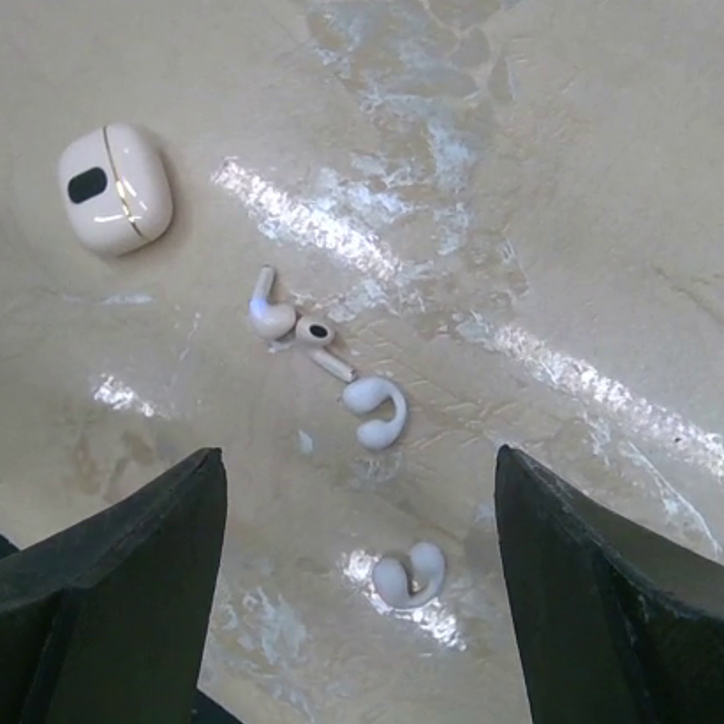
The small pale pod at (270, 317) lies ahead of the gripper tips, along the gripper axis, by 0.11 meters.
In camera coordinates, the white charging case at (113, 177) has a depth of 0.28 meters.
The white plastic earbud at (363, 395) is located 0.12 meters from the end effector's fingertips.
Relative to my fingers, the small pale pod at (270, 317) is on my left.
